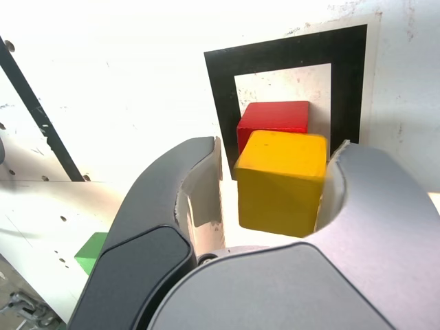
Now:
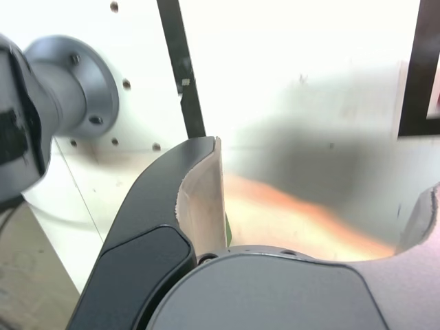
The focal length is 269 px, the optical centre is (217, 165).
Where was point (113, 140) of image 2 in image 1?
[11, 171]
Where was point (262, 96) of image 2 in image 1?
[109, 141]
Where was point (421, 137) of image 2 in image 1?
hidden
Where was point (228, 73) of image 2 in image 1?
[75, 120]
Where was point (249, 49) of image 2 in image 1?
[83, 100]
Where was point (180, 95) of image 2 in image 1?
[45, 137]
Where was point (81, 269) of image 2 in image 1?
[28, 271]
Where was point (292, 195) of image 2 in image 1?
hidden
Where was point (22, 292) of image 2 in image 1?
hidden
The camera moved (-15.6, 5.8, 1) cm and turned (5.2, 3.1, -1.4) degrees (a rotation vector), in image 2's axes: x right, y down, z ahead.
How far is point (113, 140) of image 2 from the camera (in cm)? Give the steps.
Match in image 1: (11, 171)
Lens distortion: small
Without the rotation = (11, 171) rotated by (-5.2, -3.1, 1.4) degrees = (-15, 191)
Disparity in x = -15 - 113 = -128 px
Pixels from centre = -15 - 217 = -232 px
Depth = (focal length * move right - pixels from centre * move ahead) / disparity = (269 * (-15.6) - (-232) * 1) / (-128) = (-4196.4 - (-232)) / (-128) = -3964.4 / (-128) = 31.0 cm
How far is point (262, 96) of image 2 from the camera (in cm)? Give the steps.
Match in image 1: (109, 141)
Lens distortion: small
Without the rotation = (109, 141) rotated by (-5.2, -3.1, 1.4) degrees = (93, 162)
Disparity in x = 93 - 262 = -169 px
Pixels from centre = 93 - 217 = -124 px
Depth = (focal length * move right - pixels from centre * move ahead) / disparity = (269 * (-15.6) - (-124) * 1) / (-169) = (-4196.4 - (-124)) / (-169) = -4072.4 / (-169) = 24.1 cm
